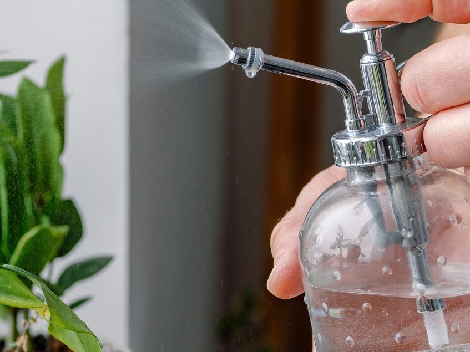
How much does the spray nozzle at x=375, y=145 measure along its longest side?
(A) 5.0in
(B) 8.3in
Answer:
A
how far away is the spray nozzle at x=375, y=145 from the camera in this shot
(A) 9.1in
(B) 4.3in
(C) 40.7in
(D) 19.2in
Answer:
D
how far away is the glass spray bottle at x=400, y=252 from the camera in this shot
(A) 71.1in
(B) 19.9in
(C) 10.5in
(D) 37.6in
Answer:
B
